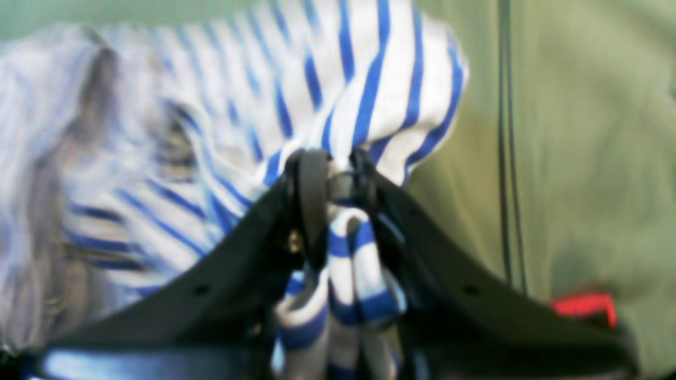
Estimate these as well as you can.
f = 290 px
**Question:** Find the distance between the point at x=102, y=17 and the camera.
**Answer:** around 8.5 inches

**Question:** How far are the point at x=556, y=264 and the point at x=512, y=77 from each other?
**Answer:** around 4.3 inches

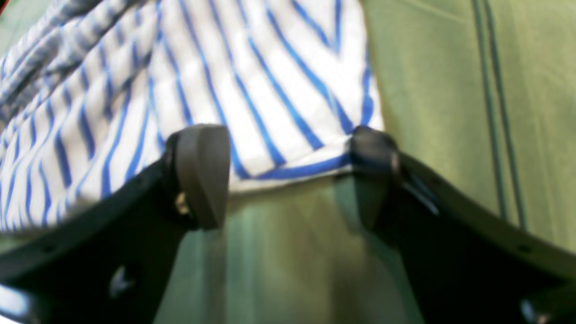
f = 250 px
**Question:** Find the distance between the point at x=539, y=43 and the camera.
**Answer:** around 3.9 inches

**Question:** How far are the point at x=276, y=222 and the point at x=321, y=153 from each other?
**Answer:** around 1.6 inches

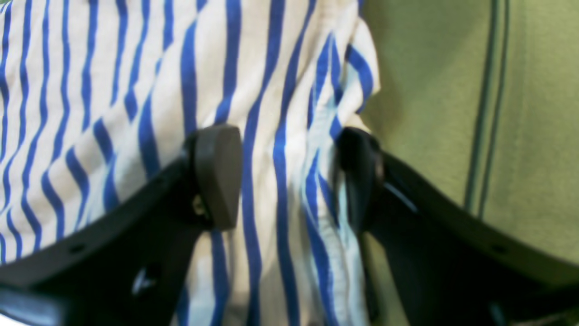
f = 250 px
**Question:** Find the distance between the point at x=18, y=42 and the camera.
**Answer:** around 6.2 inches

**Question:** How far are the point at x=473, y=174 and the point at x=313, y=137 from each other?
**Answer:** around 2.8 inches

